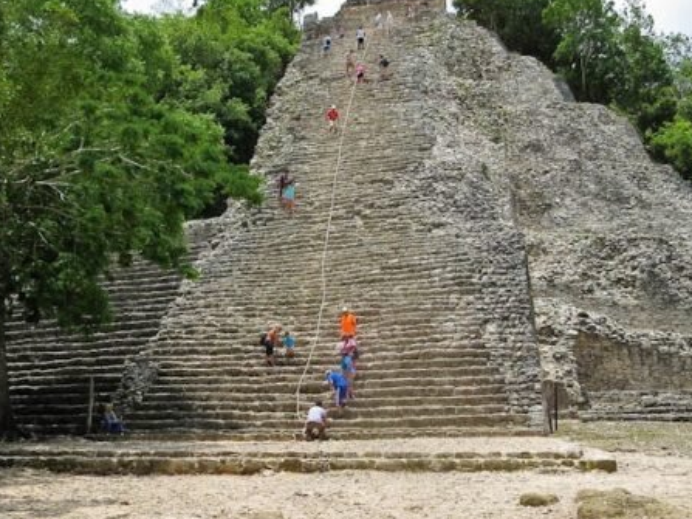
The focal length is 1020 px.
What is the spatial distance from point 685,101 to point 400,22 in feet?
35.5

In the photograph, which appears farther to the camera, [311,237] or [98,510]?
[311,237]

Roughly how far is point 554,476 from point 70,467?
574 centimetres

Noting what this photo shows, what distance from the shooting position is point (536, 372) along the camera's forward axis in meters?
15.0

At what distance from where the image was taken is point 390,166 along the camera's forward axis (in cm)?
2426

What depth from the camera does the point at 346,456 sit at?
11.8 m

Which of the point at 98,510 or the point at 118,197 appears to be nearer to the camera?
the point at 98,510

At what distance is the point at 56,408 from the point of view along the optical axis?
17.1 metres

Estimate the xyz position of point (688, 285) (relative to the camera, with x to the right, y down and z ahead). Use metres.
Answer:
(7.63, 0.58, 22.79)

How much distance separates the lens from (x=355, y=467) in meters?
11.6

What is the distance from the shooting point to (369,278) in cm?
1874

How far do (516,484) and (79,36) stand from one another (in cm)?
783

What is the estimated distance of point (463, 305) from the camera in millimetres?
17079

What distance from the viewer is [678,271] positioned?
2320cm

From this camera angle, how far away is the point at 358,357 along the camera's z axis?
1609cm

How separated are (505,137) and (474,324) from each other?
14.4 meters

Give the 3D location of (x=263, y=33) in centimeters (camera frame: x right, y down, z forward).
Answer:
(-304, -838, 3771)

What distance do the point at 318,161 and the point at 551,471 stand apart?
1526 centimetres

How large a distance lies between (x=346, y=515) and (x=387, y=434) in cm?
591

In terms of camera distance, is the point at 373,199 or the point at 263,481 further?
the point at 373,199

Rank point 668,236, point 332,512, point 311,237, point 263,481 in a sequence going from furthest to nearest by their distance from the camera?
point 668,236
point 311,237
point 263,481
point 332,512

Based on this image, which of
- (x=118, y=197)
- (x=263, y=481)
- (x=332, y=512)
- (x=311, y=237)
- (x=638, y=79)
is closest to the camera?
(x=332, y=512)

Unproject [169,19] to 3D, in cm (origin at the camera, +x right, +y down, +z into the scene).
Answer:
(-625, -851, 3611)
